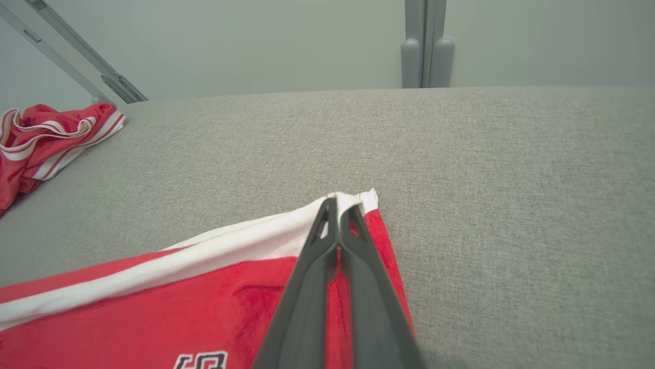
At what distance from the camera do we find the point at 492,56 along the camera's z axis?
0.495m

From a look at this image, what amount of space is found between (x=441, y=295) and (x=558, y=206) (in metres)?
0.101

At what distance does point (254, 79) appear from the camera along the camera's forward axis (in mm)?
734

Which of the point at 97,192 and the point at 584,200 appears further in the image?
the point at 97,192

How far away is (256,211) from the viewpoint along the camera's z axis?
0.223 meters

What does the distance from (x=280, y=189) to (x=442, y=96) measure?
188mm

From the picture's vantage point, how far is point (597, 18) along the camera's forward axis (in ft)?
1.267

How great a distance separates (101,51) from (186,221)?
952 mm

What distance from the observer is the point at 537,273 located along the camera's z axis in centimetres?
14.8

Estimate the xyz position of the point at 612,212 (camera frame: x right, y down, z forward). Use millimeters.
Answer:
(185, 18, 156)

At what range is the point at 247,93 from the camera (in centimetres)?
79.3

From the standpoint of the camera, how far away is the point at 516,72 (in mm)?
505

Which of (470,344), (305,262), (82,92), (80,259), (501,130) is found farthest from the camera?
(82,92)

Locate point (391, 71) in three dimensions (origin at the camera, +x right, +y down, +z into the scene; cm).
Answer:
(15.0, -26.4, 59.5)

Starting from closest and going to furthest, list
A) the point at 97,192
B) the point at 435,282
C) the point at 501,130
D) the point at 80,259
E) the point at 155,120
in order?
the point at 435,282 → the point at 501,130 → the point at 80,259 → the point at 97,192 → the point at 155,120

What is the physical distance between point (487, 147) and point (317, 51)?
513 millimetres

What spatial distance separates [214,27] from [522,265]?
757mm

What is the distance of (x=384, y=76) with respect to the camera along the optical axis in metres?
0.612

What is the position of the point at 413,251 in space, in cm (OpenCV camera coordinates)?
(5.8, 4.6, 17.2)

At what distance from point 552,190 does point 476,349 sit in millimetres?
121

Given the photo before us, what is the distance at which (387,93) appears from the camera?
0.285 meters

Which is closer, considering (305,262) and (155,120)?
(305,262)
